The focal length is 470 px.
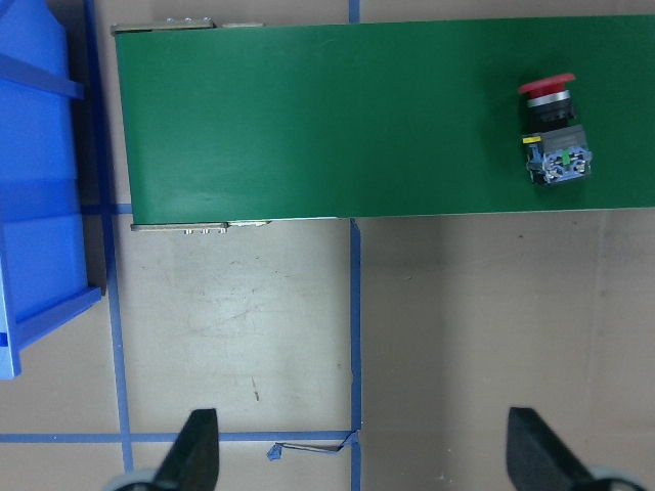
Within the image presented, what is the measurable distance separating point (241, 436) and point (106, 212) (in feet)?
0.862

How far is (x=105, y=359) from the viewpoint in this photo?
1.572 ft

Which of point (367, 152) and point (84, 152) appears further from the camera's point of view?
point (84, 152)

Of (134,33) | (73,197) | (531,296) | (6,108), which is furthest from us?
(531,296)

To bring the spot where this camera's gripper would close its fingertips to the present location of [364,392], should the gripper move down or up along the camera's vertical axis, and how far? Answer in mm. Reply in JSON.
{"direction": "down", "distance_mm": 91}

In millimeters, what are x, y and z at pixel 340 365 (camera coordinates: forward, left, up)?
(481, -10, -120)

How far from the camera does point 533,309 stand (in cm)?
47.2

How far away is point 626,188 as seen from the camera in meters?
0.383

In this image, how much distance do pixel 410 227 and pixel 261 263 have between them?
149 millimetres

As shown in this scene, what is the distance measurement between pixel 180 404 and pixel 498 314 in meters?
0.335

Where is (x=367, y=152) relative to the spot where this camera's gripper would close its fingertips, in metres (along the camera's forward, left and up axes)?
(0.220, -0.018, 0.133)

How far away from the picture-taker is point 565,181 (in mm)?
382

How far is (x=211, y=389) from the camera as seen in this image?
485 millimetres

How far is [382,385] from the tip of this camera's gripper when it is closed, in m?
0.337

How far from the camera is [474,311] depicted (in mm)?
472

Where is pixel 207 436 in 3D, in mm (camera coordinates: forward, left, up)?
(132, 34, -52)

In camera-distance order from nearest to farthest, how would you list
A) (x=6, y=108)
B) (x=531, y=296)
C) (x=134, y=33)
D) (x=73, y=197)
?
(x=6, y=108), (x=134, y=33), (x=73, y=197), (x=531, y=296)

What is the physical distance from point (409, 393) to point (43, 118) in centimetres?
41.9

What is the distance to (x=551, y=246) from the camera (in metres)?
0.462

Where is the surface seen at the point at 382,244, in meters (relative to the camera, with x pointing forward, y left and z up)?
(0.461, -0.051, 0.002)

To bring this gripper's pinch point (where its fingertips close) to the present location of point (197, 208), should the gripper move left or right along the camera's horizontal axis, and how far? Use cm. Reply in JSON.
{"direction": "left", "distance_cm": 12.1}

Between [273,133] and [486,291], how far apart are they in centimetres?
25.7

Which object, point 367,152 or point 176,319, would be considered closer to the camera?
point 367,152

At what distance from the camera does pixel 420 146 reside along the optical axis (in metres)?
0.379

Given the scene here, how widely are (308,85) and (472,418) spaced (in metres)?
0.365

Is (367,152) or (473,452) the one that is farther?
(473,452)

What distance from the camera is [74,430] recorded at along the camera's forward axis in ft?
1.611
